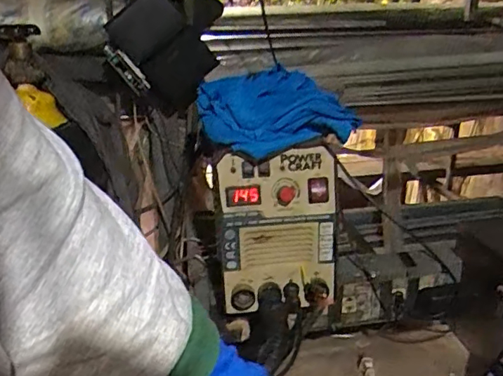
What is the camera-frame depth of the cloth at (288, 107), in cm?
69.1
